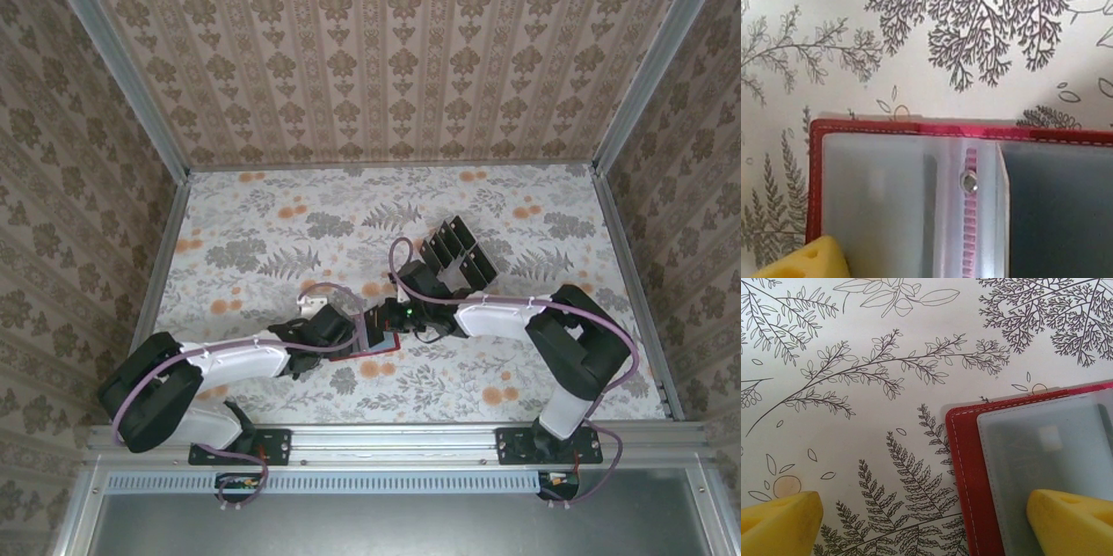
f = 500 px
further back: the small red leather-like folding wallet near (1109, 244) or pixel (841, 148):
pixel (841, 148)
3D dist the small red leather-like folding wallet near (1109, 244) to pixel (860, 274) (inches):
3.5
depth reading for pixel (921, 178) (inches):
5.7
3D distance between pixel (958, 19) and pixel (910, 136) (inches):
1.5
